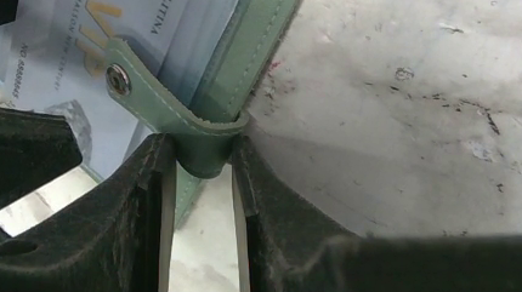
How big is the sideways gap from the hand to the card holder at x=205, y=120, and which way (m)? Right: 0.001 metres
Give me the range from the camera to the card holder at x=205, y=120. In m, please. About 0.143 metres
